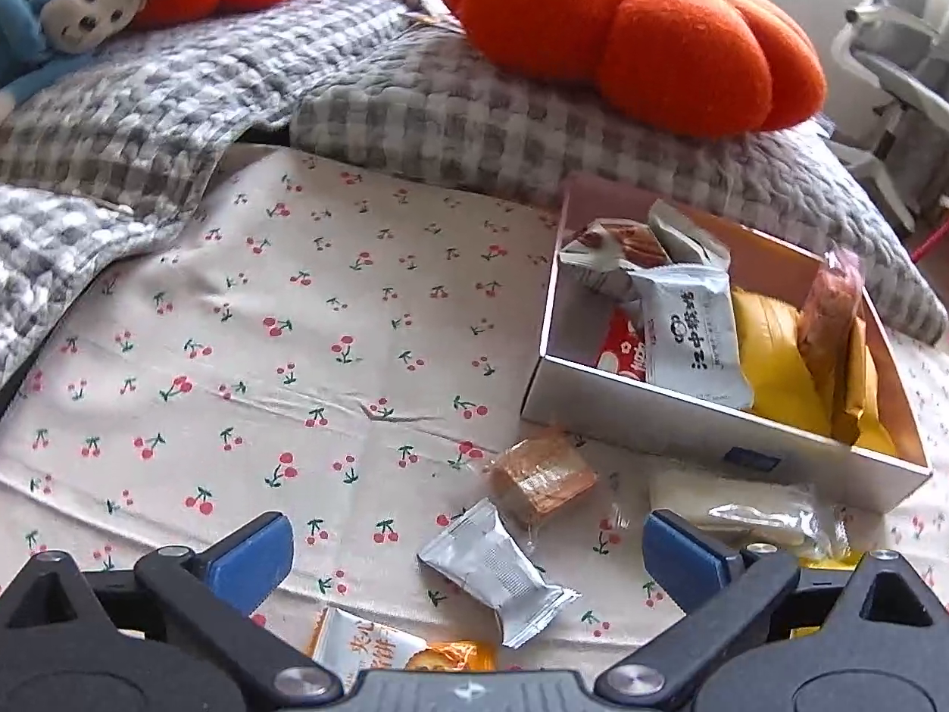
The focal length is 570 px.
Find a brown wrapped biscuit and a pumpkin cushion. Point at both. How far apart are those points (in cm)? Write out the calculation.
Brown wrapped biscuit: pixel (540, 477), depth ≈ 24.1 cm
Pumpkin cushion: pixel (632, 30), depth ≈ 32.2 cm
Gap in the image plane ≈ 29.7 cm
Depth gap = 32.2 - 24.1 = 8.1 cm
Total distance = sqrt(gap in the image plane^2 + depth gap^2) = sqrt(29.7^2 + 8.1^2) = 30.8 cm
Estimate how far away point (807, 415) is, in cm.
26.6
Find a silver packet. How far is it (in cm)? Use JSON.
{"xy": [497, 572], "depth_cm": 21.4}
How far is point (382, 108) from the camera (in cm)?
37.6
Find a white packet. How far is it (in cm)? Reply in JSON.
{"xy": [690, 333], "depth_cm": 27.0}
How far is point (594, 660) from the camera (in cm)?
21.0
